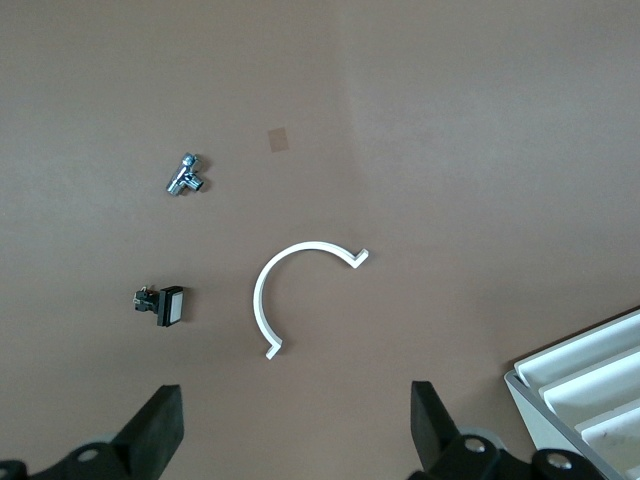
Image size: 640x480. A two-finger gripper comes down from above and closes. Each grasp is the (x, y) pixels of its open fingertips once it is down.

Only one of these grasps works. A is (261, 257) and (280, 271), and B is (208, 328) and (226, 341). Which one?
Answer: A

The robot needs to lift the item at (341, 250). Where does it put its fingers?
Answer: [[264, 255], [280, 269]]

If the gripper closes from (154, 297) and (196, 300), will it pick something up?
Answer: Yes

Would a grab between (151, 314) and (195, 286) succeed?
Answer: No

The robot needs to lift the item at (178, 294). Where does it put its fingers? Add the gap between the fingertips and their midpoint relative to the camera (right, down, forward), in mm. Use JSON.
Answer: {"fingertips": [[150, 301], [197, 310]], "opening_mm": 67, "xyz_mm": [-206, 85, 534]}

